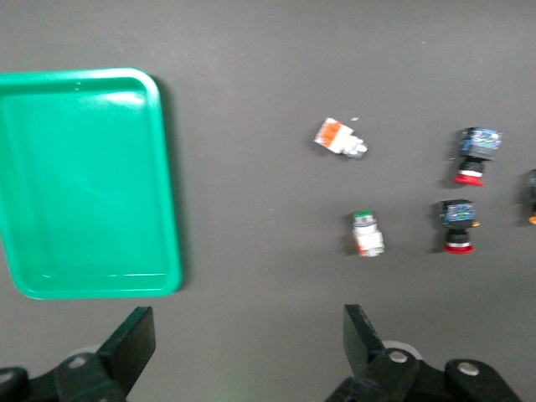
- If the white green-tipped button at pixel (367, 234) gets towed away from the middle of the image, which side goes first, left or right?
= right
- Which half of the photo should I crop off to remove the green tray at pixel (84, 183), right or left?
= left
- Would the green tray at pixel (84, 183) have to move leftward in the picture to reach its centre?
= no
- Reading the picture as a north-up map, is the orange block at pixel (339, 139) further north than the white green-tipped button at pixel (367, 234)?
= yes
